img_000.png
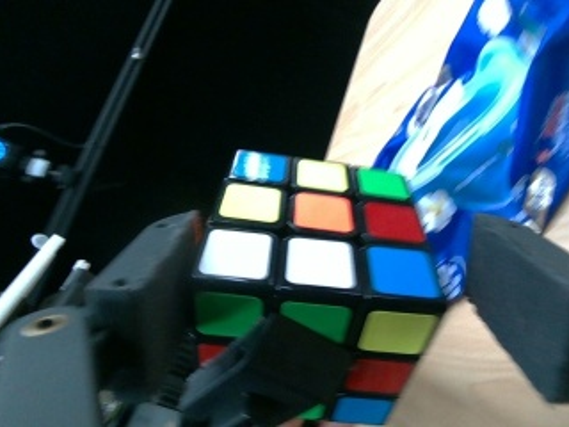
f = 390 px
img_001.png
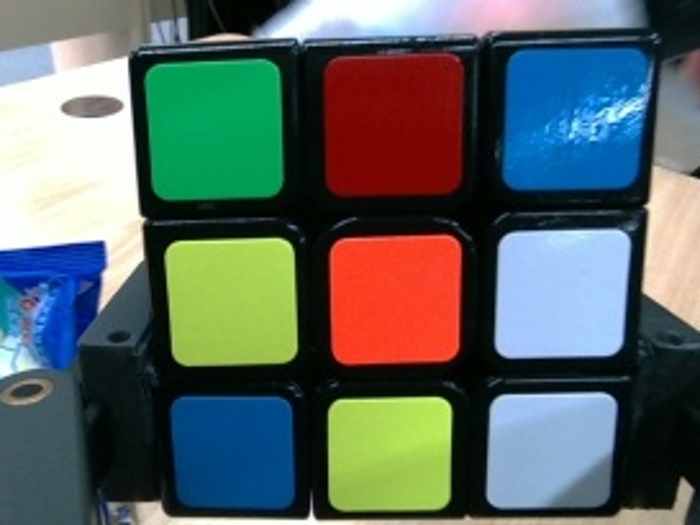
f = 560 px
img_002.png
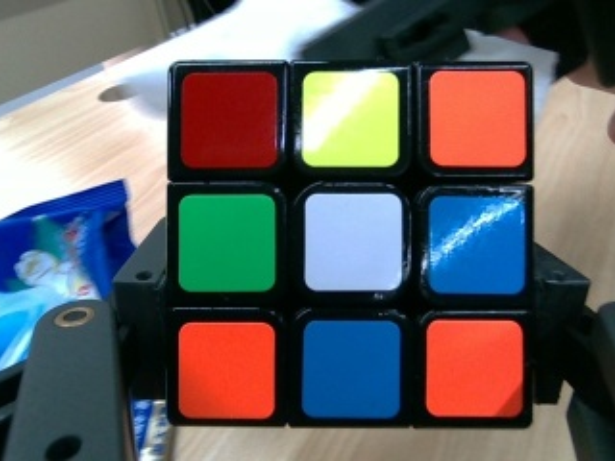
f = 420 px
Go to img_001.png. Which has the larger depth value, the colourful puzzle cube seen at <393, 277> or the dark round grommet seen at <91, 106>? the dark round grommet
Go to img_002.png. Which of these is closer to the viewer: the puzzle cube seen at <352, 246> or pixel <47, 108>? the puzzle cube seen at <352, 246>
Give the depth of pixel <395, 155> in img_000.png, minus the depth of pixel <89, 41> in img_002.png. -129.5 centimetres
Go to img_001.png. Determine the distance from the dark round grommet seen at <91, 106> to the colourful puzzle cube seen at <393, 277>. about 44.0 centimetres
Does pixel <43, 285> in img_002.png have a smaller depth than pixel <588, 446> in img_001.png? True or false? false
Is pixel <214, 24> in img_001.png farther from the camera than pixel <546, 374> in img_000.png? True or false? true
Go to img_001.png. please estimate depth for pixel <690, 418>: about 7.5 centimetres
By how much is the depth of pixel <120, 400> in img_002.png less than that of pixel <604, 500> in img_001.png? 2.6 centimetres
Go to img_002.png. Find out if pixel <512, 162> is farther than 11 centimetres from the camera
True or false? false
